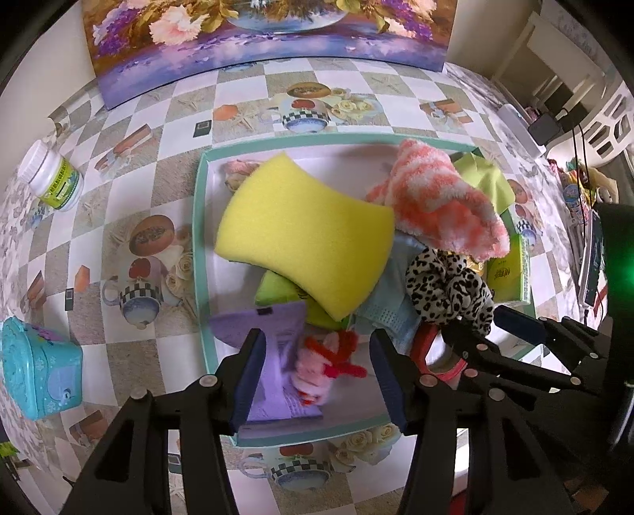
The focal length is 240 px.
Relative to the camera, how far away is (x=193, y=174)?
0.203m

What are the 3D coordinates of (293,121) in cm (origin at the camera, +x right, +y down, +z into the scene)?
(-2.4, -16.2, 22.6)

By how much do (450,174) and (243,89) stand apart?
268mm

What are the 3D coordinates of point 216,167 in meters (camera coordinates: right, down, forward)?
(-0.089, -0.094, 0.192)

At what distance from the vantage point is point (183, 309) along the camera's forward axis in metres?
0.176

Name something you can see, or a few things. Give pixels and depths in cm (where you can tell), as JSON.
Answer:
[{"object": "white jar", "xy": [52, 178]}, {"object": "pale blue mask", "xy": [386, 312], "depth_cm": 16.5}, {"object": "turquoise box", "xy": [35, 376]}, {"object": "flower painting", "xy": [269, 31]}, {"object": "checked desk", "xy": [131, 190], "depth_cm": 19.5}, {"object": "purple cloth", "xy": [277, 329], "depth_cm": 13.9}]

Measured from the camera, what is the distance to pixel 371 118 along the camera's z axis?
0.236m

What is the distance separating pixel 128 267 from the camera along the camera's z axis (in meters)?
0.178

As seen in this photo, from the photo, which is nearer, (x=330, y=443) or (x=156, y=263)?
(x=330, y=443)

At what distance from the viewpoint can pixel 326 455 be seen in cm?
15.8

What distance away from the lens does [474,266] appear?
0.607 ft

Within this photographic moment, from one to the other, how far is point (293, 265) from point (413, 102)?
299 mm

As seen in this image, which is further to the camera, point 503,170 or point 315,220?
point 503,170

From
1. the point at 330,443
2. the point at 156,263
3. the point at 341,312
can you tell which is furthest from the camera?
the point at 156,263

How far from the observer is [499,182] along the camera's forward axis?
19.6cm

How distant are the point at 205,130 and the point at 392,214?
0.726 feet

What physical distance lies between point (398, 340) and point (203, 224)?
175mm

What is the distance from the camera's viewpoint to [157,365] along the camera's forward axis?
0.534 ft
